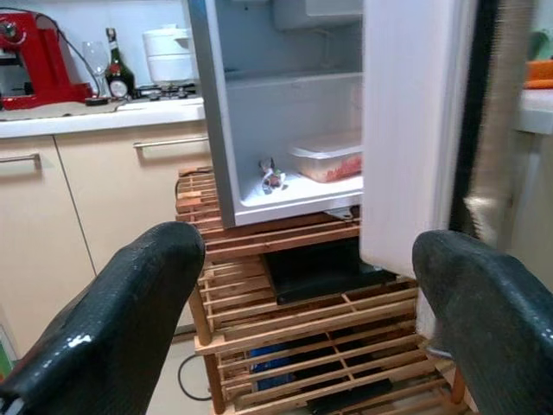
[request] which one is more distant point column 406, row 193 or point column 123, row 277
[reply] point column 406, row 193
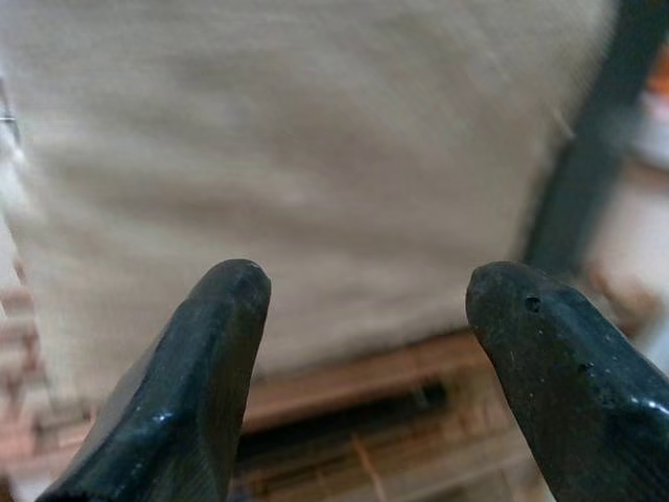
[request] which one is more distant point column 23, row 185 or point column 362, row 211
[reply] point column 362, row 211
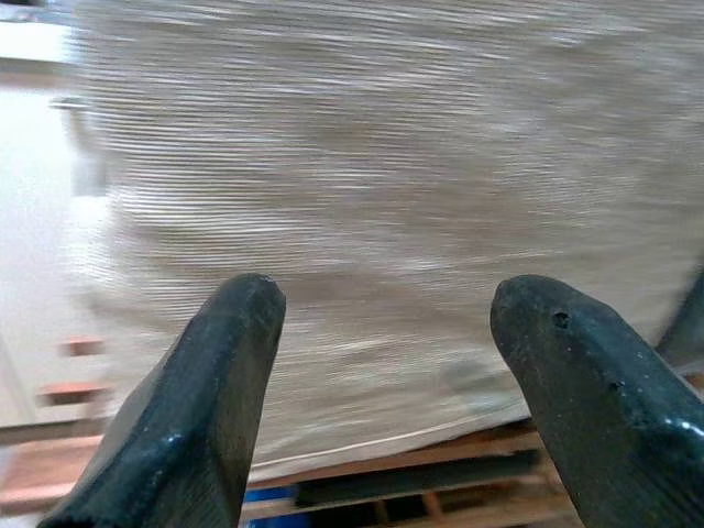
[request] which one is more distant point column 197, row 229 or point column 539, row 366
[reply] point column 197, row 229
